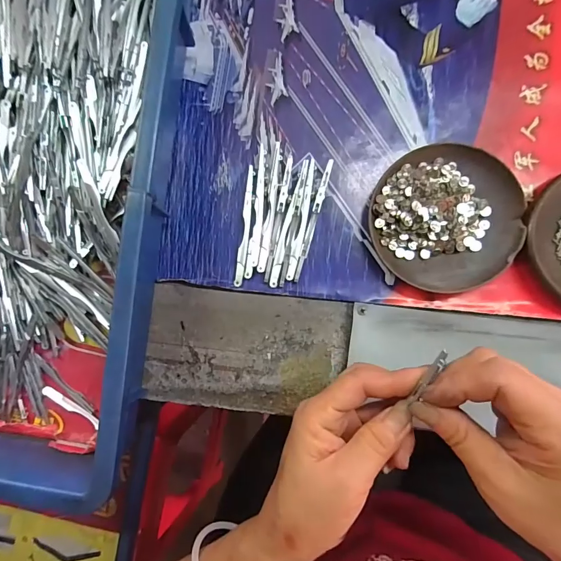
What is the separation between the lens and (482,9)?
32.7cm

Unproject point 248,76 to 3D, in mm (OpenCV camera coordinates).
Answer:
(-28, -176, 330)

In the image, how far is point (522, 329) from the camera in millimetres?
301

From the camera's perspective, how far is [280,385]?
1.012 feet

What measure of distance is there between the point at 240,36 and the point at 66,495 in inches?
15.03

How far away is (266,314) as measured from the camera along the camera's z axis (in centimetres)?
31.2

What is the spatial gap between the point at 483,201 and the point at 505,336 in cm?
10.7

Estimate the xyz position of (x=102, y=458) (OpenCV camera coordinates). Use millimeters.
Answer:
(-117, 117, 231)

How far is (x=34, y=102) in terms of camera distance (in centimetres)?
28.6

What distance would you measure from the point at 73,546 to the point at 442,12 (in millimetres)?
719

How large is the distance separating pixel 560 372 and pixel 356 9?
342mm

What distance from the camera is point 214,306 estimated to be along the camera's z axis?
31.2 centimetres

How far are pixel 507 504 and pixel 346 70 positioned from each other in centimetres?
33.0

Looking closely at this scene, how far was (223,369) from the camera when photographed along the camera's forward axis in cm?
31.0

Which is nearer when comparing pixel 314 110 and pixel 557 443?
pixel 557 443

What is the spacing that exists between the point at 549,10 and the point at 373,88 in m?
0.153

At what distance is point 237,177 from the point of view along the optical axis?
0.322 meters

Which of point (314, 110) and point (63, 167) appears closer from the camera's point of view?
point (63, 167)

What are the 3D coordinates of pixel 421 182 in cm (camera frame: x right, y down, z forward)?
(11.0, -7.6, 30.1)

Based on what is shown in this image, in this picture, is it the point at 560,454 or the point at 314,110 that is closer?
the point at 560,454

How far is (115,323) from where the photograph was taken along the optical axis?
0.775ft
